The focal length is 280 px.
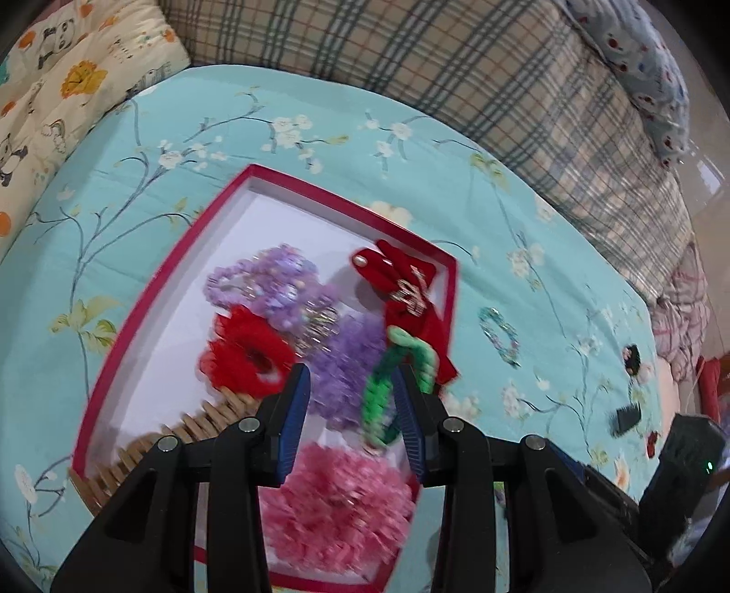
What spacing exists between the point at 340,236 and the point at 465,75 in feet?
0.935

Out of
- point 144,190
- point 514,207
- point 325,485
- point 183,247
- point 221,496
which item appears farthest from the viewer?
point 514,207

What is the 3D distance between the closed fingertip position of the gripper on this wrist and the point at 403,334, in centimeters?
3.6

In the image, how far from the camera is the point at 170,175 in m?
0.204

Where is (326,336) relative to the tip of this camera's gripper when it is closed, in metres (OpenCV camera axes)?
(-0.016, -0.010, 0.053)

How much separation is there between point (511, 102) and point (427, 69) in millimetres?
125

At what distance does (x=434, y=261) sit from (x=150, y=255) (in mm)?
243

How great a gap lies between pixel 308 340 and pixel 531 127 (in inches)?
16.31

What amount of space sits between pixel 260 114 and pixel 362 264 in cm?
21.3

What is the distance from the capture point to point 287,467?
0.071m

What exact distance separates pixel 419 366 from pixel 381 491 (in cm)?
7.7

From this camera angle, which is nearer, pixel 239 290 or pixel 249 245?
pixel 239 290

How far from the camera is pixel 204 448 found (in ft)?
0.231

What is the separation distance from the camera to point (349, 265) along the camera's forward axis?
0.236 meters

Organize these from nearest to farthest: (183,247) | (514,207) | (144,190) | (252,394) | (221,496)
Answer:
1. (221,496)
2. (252,394)
3. (183,247)
4. (144,190)
5. (514,207)

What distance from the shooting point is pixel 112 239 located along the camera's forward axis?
0.167 m

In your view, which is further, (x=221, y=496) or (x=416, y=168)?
(x=416, y=168)

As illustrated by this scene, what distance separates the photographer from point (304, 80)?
0.928ft

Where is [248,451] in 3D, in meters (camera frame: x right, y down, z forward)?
(-0.029, 0.043, 0.067)

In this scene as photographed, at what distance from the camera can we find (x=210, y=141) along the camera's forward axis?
0.225m

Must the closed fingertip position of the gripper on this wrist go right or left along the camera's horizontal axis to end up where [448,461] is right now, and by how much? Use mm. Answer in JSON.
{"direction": "right", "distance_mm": 27}

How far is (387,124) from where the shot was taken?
0.961 ft

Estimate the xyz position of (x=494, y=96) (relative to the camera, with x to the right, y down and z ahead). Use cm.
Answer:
(19.3, -27.5, 27.0)

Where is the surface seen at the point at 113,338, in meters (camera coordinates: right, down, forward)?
(-0.166, 0.028, 0.144)

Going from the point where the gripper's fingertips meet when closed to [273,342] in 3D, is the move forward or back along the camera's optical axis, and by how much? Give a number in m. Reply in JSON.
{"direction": "forward", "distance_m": 0.031}

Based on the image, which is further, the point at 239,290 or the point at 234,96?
the point at 234,96

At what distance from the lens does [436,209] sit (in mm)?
288
